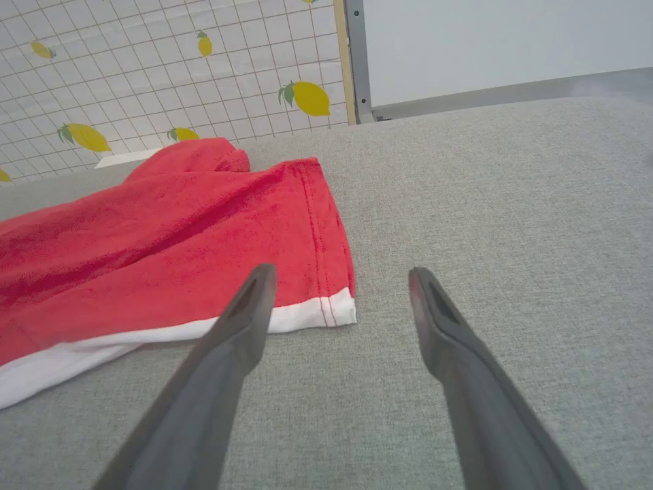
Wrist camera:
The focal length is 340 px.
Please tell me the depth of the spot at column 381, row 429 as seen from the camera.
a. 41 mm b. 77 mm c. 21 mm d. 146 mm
d
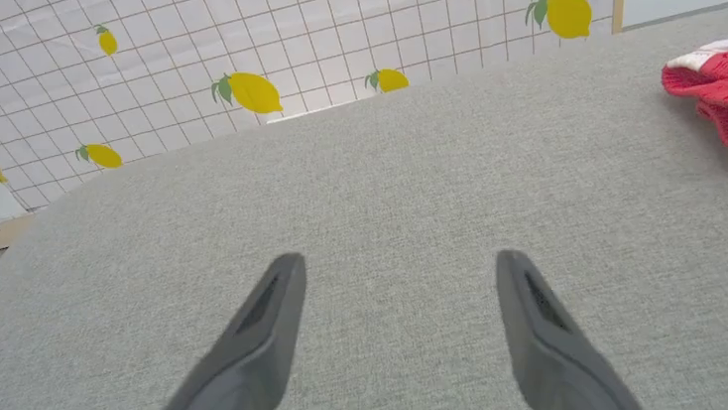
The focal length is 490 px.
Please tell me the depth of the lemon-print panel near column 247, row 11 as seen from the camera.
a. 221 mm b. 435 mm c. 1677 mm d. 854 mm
d
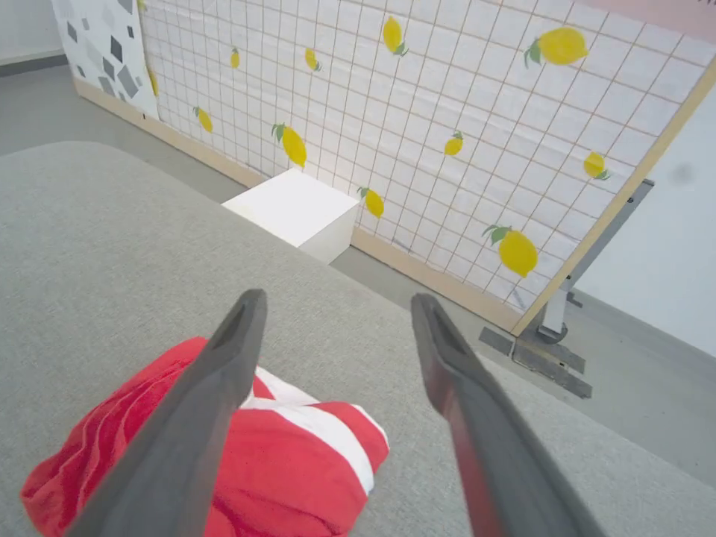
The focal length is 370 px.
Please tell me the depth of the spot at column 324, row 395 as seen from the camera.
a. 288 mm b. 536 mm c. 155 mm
a
